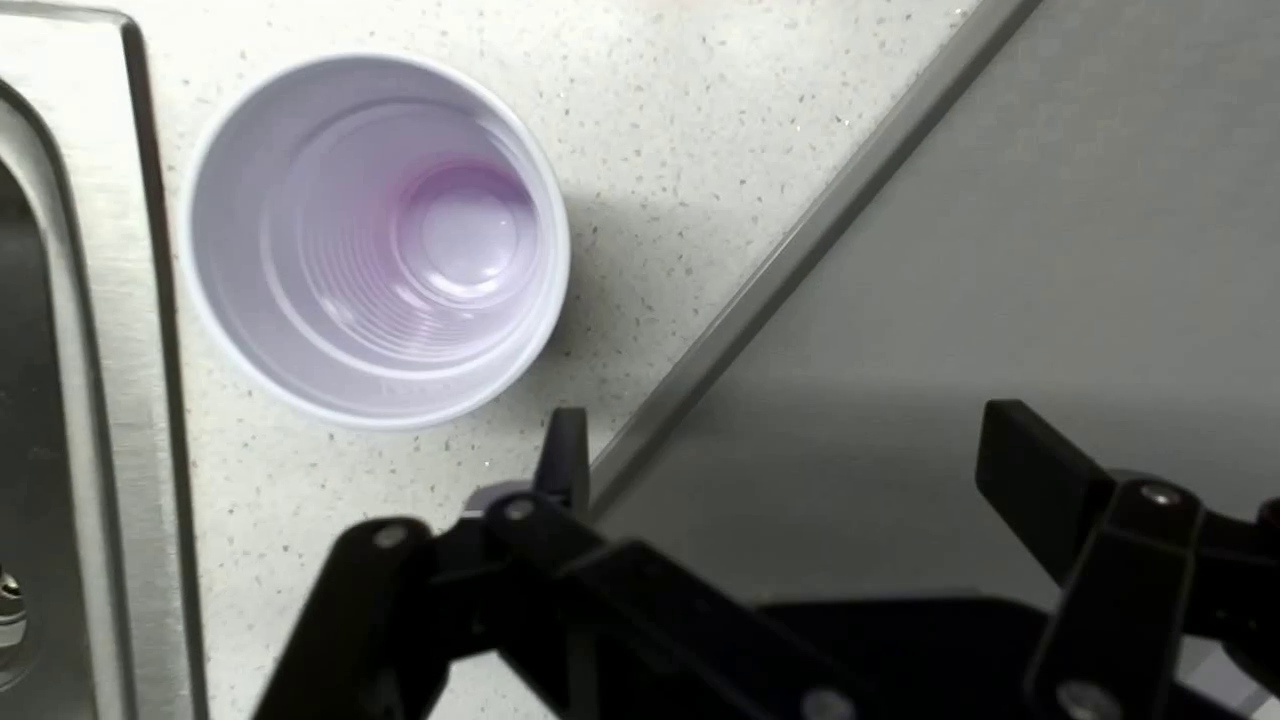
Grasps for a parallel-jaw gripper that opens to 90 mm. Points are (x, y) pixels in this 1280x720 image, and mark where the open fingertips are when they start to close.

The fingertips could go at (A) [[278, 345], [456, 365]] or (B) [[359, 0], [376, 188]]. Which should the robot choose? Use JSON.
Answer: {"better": "B", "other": "finger_hits_object"}

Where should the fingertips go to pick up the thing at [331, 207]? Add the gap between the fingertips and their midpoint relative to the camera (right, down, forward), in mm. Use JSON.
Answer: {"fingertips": [[463, 273], [622, 359]], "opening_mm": 51, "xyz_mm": [-30, -10, 210]}

